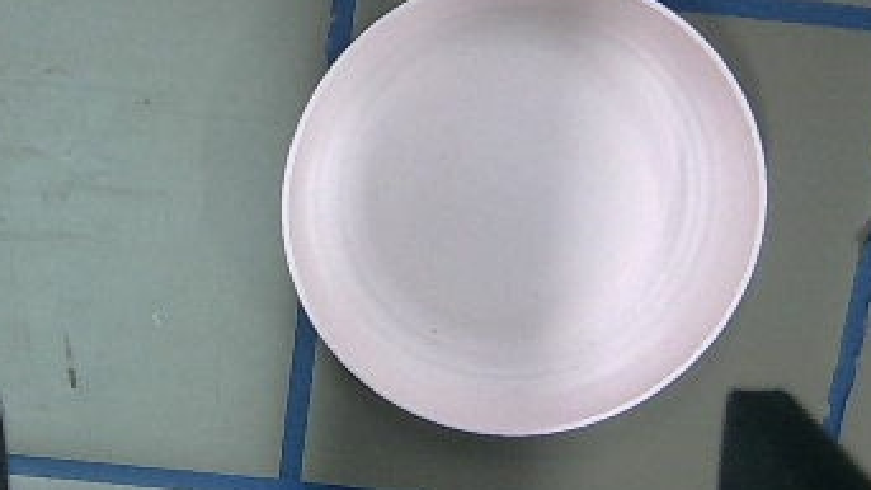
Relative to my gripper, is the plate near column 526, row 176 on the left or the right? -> Right, no doubt.
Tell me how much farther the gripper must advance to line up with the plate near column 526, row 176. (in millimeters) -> Around 344 mm forward.
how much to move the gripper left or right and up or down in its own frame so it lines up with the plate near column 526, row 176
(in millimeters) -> Move 88 mm right and 50 mm down.
